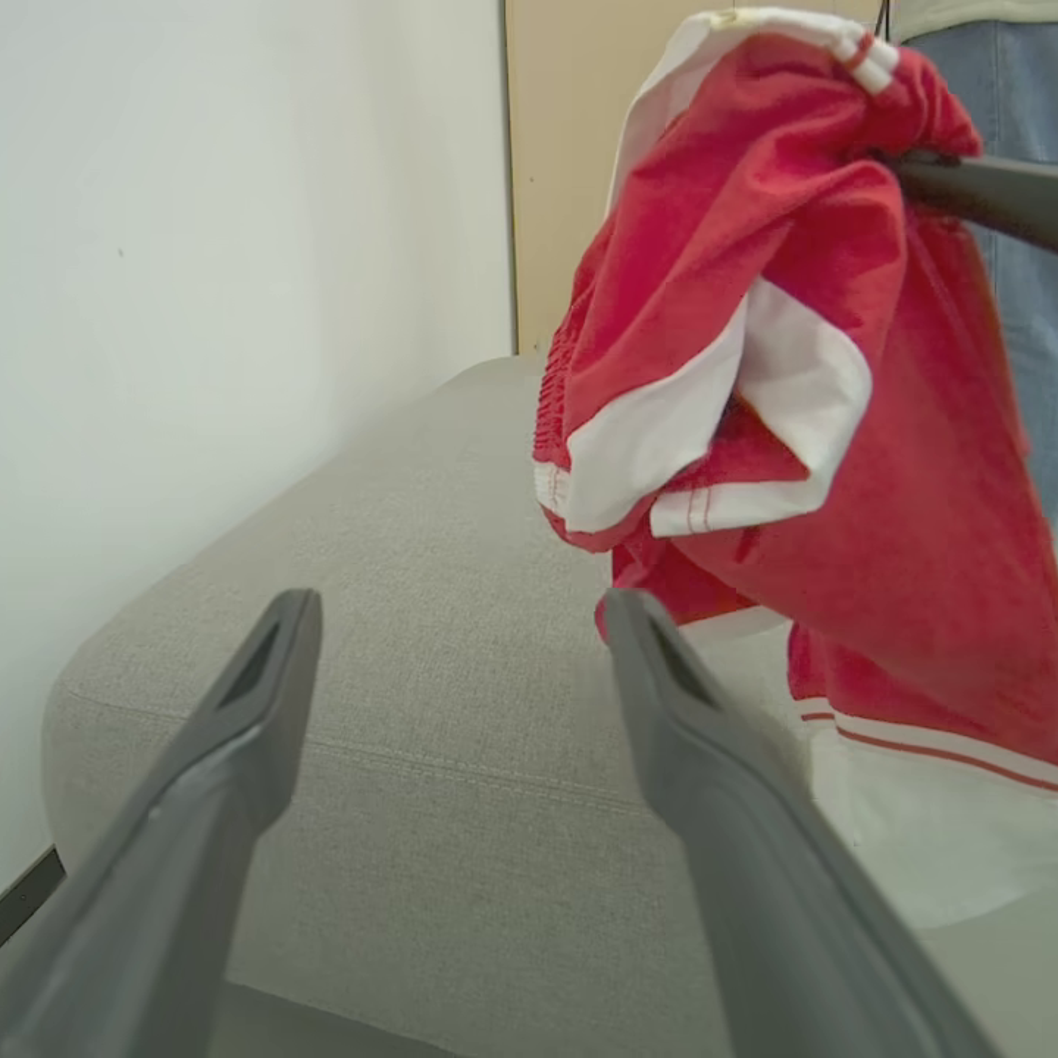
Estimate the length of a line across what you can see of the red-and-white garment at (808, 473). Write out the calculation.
Real span ≈ 16.0 cm
Opposite edges: (562, 538), (1017, 418)
Span in the image = √((1017 - 562)² + (538 - 418)²) = 471 px
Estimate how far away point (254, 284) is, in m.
0.979
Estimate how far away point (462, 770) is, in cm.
42.9
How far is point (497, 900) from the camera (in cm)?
42.1
